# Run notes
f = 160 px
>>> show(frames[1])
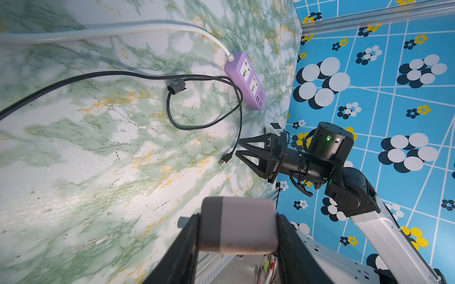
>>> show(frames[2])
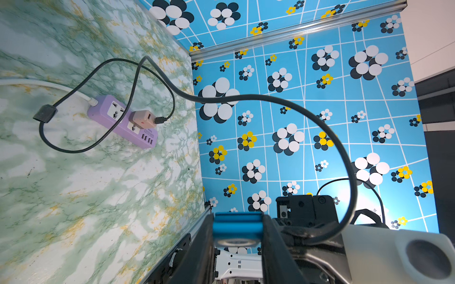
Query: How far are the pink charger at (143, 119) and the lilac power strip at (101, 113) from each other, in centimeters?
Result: 7.4 cm
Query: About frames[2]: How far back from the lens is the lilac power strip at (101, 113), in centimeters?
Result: 30.5 cm
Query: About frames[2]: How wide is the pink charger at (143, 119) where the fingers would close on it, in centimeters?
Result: 5.6 cm
